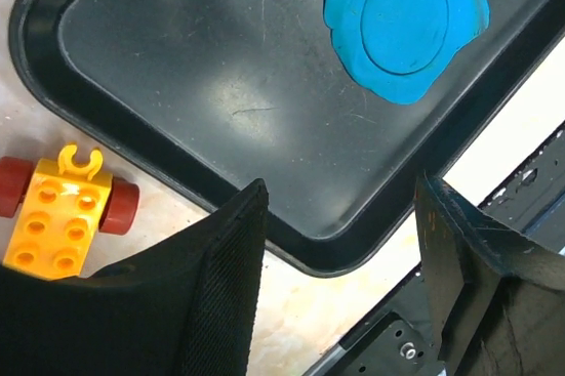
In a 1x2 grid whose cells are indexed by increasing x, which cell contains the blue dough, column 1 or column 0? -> column 1
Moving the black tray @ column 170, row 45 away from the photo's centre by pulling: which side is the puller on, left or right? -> left
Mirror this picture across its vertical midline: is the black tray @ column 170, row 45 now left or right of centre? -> right
